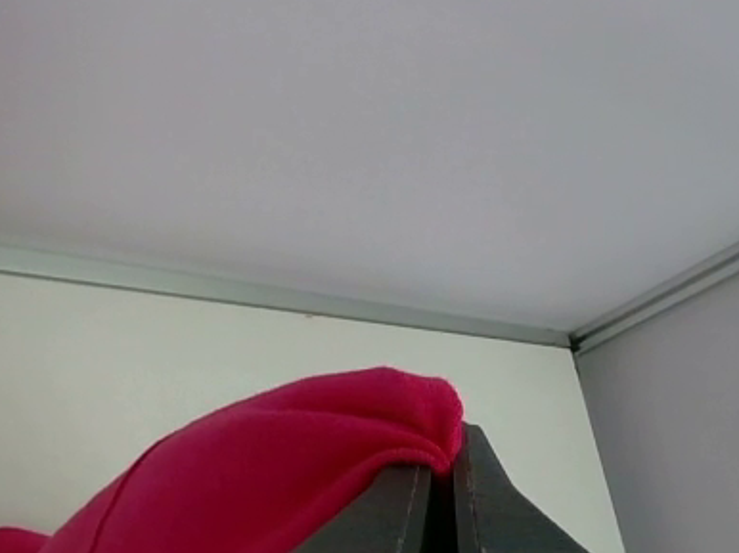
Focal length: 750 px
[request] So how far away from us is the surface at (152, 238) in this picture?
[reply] 64.7 cm.
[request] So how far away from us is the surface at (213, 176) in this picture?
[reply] 58.5 cm.
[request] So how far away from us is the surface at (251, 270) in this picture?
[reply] 72.3 cm.
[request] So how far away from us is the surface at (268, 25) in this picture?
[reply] 46.4 cm.
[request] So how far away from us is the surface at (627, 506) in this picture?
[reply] 94.7 cm.
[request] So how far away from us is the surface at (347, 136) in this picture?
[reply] 56.6 cm.
